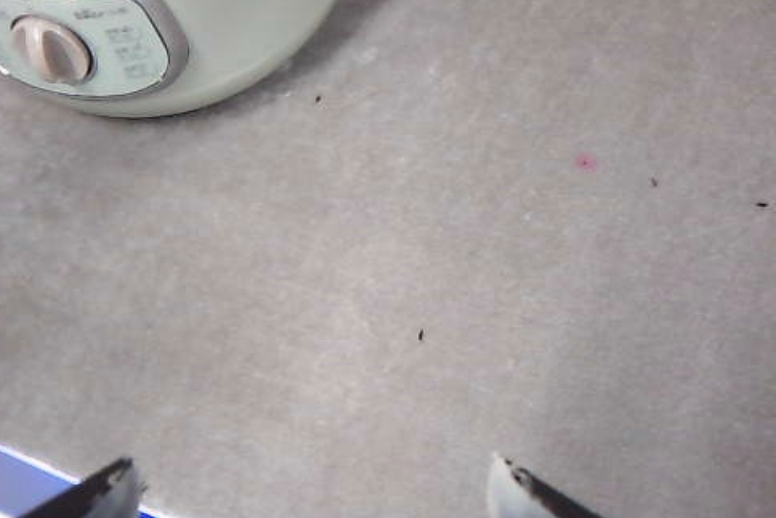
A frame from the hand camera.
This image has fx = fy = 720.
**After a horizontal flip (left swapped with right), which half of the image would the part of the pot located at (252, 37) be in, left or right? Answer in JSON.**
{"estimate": "right"}

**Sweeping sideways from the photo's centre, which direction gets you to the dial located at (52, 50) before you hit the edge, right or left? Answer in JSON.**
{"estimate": "left"}

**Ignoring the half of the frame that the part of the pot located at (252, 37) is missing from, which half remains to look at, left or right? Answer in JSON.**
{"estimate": "left"}

